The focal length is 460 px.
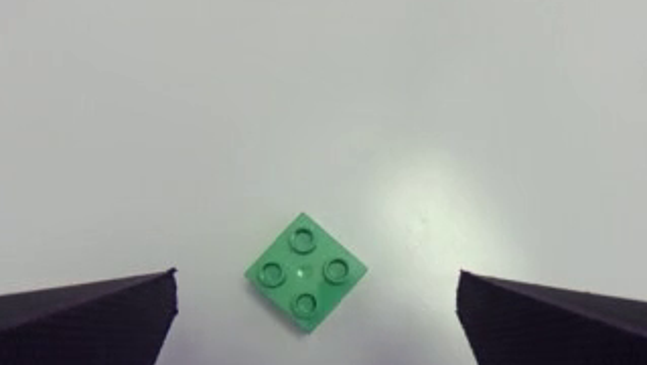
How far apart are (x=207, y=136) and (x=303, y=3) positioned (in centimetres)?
7.9

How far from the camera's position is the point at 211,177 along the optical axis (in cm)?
18.8

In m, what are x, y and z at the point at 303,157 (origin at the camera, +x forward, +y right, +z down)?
(0.189, -0.008, -0.010)

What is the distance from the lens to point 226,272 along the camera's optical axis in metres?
0.18

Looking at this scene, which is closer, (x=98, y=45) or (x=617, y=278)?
(x=617, y=278)

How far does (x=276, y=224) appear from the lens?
7.18 inches

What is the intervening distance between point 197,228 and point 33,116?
0.11m

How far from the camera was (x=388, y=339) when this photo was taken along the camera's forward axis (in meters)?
0.17

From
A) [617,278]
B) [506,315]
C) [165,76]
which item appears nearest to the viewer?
[506,315]

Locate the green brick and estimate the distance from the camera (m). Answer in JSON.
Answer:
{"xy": [307, 270], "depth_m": 0.158}

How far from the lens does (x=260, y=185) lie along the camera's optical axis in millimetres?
187

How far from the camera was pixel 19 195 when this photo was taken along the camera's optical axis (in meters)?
0.19

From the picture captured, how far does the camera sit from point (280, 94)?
197 millimetres

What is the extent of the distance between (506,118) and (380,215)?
2.79 inches

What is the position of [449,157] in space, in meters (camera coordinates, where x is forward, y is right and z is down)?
(0.186, 0.052, -0.010)

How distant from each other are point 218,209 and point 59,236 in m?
0.08

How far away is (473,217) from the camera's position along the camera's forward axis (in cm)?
18.0
